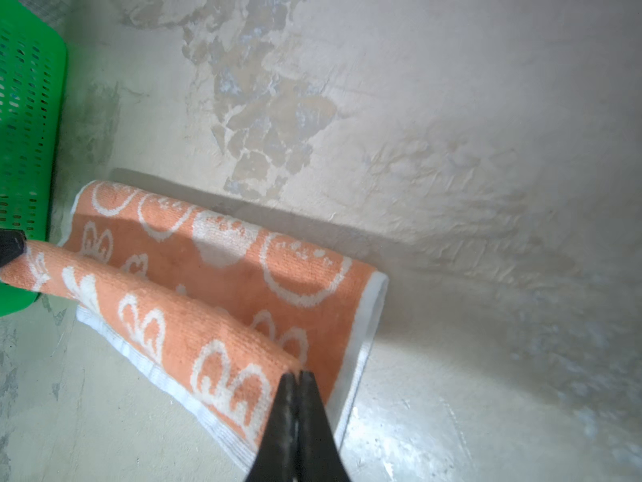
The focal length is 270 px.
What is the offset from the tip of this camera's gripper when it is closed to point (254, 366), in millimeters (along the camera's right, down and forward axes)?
(-17, -2, 14)

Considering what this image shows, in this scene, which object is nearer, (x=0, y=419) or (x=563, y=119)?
(x=563, y=119)

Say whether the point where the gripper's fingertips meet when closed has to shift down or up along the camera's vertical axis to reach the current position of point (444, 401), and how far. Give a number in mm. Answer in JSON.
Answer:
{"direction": "down", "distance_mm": 21}

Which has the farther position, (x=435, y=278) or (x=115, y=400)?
(x=115, y=400)

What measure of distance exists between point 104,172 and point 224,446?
258 mm

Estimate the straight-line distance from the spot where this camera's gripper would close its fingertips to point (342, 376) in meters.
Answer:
0.036

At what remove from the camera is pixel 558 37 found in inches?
4.88

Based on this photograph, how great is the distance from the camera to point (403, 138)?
0.145 m

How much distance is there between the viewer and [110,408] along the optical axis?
229mm

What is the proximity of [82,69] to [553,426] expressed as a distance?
0.470 meters

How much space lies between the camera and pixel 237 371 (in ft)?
0.367

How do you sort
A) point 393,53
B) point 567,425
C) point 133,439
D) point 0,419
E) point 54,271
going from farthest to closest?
point 0,419
point 133,439
point 54,271
point 393,53
point 567,425

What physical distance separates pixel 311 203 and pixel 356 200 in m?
0.027

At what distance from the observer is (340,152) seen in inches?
6.21

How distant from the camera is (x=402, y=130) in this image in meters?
0.146

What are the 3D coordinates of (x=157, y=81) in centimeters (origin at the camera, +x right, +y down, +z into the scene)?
(-14.5, -13.3, 22.6)

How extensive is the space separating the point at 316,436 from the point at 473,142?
132 mm

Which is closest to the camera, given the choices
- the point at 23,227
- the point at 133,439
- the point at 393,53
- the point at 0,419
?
the point at 393,53

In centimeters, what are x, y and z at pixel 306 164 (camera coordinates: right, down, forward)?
(-1.0, -4.4, 16.6)

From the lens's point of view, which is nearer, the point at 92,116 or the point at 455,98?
the point at 455,98

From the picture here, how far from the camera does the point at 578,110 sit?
12.0cm

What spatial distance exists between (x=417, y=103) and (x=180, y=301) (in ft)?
0.516

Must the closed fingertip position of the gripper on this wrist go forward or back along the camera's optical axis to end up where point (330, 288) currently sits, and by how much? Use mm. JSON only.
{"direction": "forward", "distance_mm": 41}

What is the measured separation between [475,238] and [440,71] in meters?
0.079

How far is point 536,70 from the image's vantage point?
4.96 inches

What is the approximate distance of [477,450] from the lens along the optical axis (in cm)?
12.7

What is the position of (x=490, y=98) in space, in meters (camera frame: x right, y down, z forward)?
(0.078, -0.062, 0.132)
